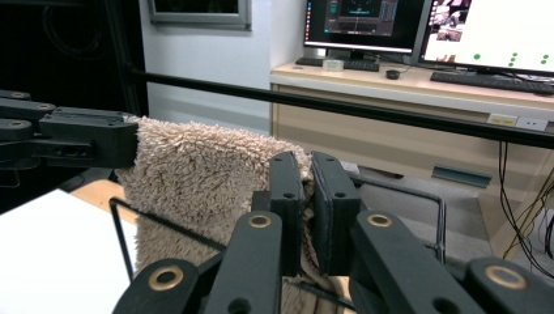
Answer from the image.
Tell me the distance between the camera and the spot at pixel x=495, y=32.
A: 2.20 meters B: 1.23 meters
B
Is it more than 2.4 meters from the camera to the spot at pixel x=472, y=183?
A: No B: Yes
A
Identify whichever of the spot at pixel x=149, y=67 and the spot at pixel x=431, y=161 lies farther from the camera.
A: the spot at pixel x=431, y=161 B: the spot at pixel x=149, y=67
B
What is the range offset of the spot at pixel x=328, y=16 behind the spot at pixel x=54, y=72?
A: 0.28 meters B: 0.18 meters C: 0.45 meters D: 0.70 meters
A
